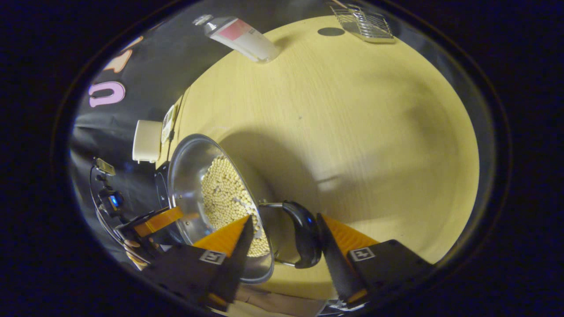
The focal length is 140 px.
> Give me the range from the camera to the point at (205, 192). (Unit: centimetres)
26.4
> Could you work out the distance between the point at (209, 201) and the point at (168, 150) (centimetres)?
35.5
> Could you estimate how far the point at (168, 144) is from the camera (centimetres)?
40.8
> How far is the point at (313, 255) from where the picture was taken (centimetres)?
8.9
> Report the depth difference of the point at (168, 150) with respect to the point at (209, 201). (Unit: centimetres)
15.0
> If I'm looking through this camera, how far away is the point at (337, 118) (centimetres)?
15.0
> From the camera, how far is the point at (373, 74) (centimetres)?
12.1
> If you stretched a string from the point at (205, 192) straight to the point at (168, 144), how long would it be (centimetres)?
34.7
